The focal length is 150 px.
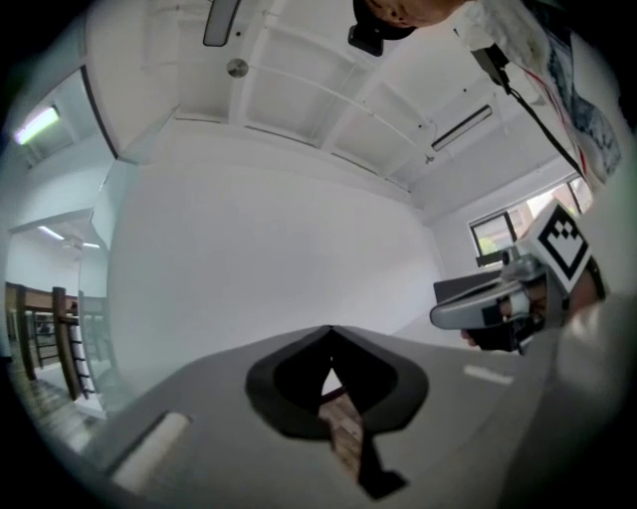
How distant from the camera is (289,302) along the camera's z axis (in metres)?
1.13

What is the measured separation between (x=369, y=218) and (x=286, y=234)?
1174 mm

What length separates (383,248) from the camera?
6.156ft

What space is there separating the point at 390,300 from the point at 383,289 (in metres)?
0.17

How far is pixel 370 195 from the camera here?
2129mm

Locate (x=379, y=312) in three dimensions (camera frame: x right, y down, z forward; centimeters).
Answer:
(61.4, 68.1, 152.8)

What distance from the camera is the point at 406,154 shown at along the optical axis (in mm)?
2219

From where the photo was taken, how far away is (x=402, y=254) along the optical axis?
6.759 ft

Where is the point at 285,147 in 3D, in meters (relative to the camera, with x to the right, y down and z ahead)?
(-0.546, -1.462, 1.837)

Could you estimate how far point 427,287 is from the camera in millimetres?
2186

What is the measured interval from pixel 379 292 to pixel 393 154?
257.5cm

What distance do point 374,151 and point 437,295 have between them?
104.44 inches

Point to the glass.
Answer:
(101,308)

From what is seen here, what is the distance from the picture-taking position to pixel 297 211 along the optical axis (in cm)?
141.3

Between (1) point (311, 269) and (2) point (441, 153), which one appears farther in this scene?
(2) point (441, 153)

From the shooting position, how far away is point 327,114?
5.597 feet

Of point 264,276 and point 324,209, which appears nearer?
point 264,276
